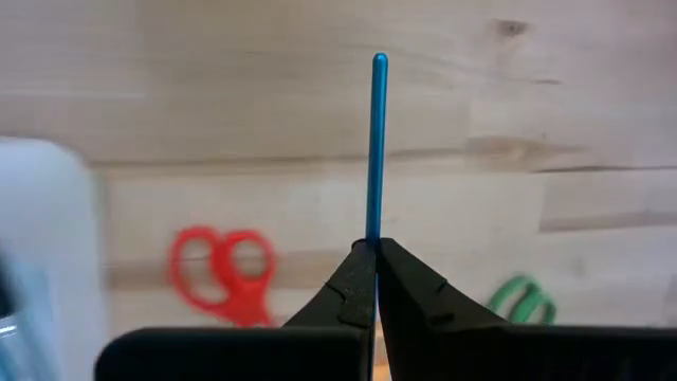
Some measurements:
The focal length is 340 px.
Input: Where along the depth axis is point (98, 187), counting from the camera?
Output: 17.4 cm
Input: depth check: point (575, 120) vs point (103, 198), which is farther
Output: Point (575, 120)
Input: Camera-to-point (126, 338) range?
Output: 3.5 cm
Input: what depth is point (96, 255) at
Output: 18.1 cm
